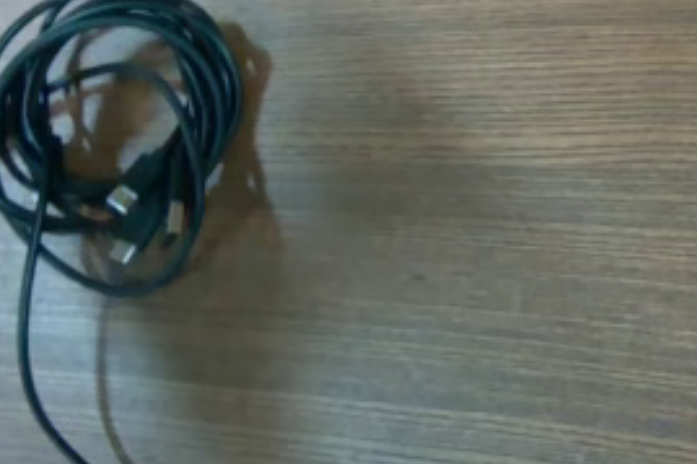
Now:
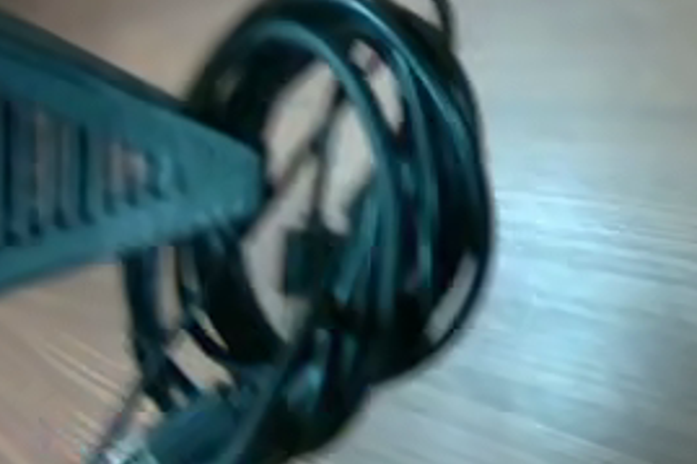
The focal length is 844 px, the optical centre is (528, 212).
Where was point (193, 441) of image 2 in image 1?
moved
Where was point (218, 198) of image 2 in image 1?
moved
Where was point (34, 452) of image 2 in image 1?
out of view
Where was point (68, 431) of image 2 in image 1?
out of view
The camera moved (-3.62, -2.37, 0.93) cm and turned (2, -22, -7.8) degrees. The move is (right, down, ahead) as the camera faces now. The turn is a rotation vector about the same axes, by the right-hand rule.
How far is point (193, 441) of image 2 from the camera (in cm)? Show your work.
Same point in image 1: it moved, so can't triangulate
Depth ~ 14.2 cm
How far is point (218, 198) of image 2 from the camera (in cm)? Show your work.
Same point in image 1: it moved, so can't triangulate
Depth ~ 18.2 cm
